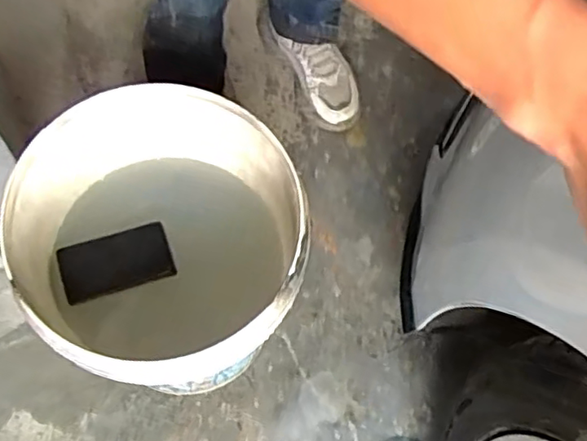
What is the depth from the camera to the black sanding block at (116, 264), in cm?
69.3
